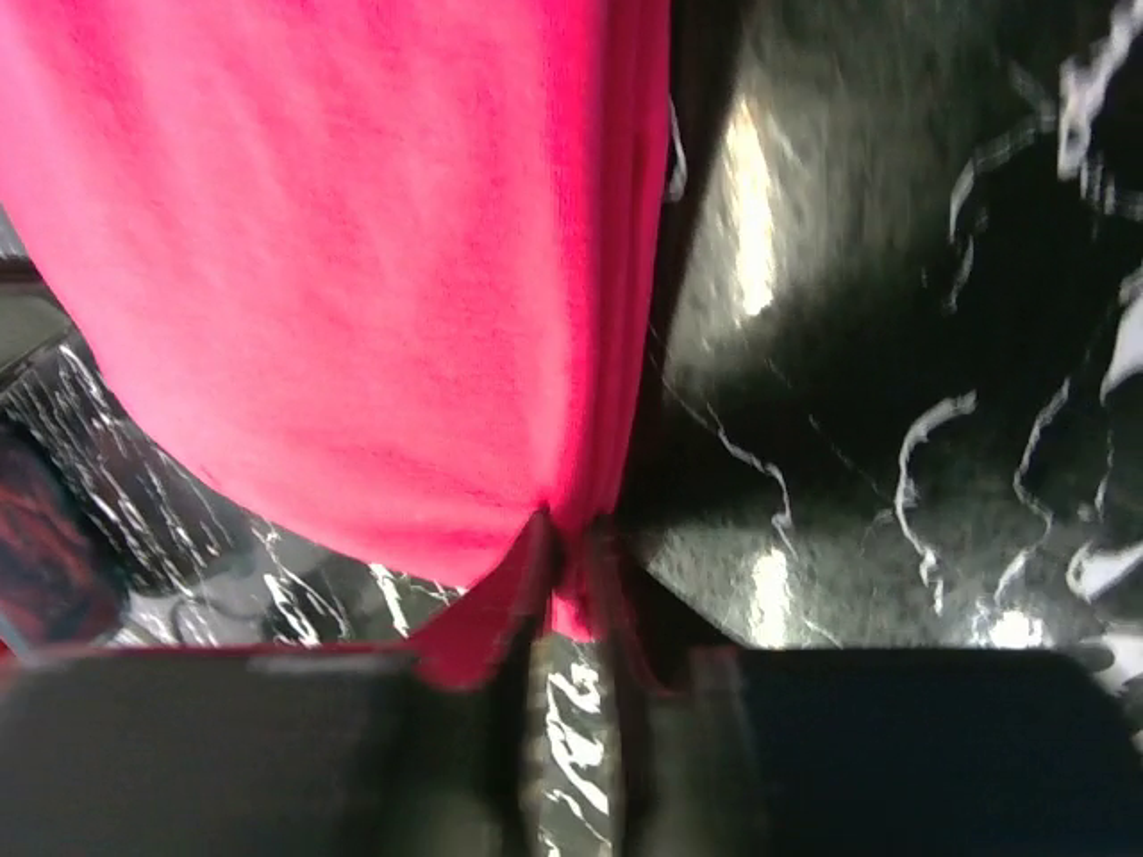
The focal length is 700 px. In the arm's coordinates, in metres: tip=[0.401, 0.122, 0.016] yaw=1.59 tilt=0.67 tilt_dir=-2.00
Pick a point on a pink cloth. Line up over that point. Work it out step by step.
Pink cloth: pixel (343, 232)
Spot straight below the gripper: (570, 527)
Offset right in the image ≈ -0.051 m
Offset up in the image ≈ 0.056 m
Image right, in the arm's axes = (cos(yaw), sin(yaw)) = (cos(1.59), sin(1.59)) = (-0.019, 1.000)
Image up, in the arm's axes = (-sin(yaw), cos(yaw)) = (-1.000, -0.019)
Move = offset right · image right + offset up · image up = -0.051 · (-0.019, 1.000) + 0.056 · (-1.000, -0.019) = (-0.055, -0.052) m
Target = tip + move = (0.401, 0.122) + (-0.055, -0.052) = (0.346, 0.070) m
Distance to move = √((-0.055)² + (-0.052)²) = 0.076 m
Lined up before moving (within 0.02 m)? 0.076 ≥ 0.02, so no
